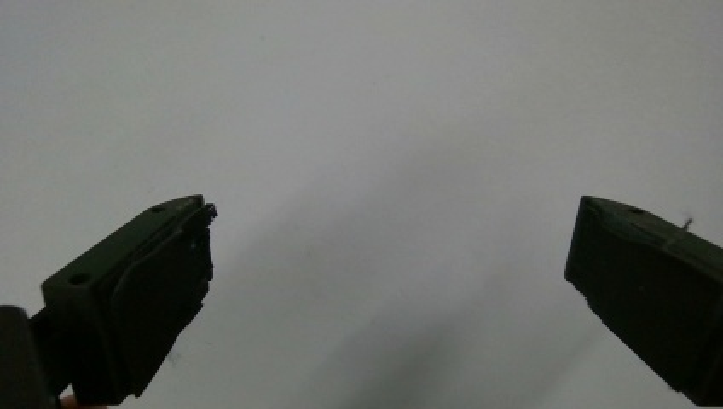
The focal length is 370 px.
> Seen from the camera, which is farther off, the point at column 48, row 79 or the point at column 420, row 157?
the point at column 48, row 79
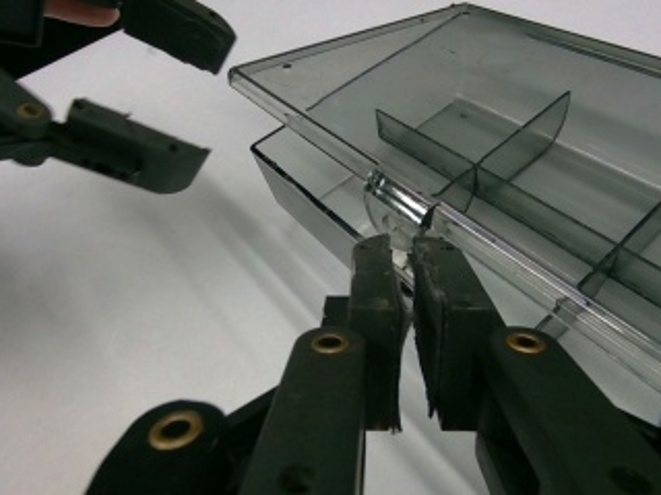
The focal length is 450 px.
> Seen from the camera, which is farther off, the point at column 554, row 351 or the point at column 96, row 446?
the point at column 96, row 446
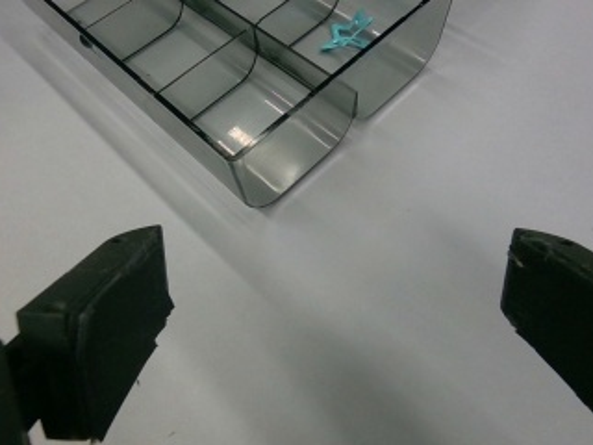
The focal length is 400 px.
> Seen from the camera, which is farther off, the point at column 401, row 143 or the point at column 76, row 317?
the point at column 401, row 143
